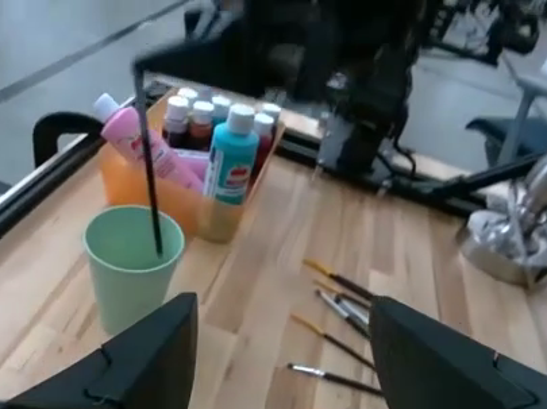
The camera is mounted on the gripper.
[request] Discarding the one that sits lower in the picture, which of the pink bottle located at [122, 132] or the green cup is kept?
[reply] the pink bottle
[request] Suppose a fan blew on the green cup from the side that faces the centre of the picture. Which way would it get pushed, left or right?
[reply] left
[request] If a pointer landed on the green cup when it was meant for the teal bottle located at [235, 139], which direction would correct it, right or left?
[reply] right
